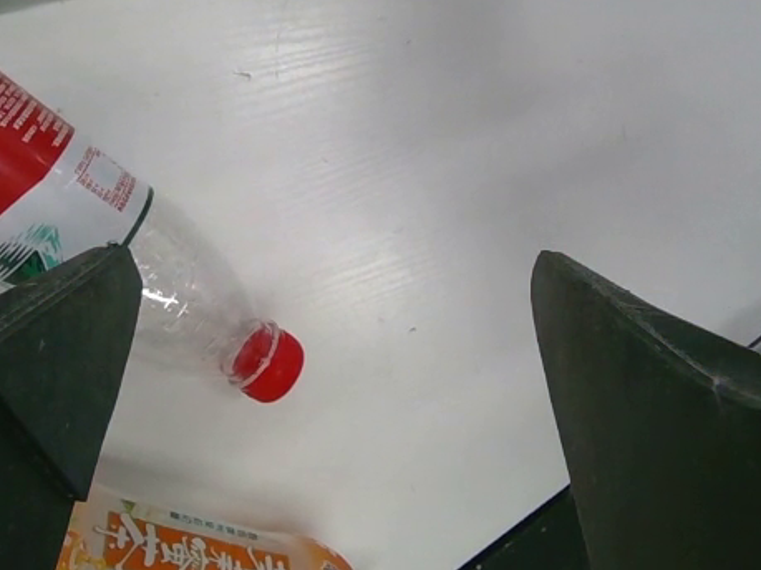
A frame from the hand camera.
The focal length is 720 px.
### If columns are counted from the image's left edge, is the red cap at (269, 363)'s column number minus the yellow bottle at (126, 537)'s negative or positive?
positive

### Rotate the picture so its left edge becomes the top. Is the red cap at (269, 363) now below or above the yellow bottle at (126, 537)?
below

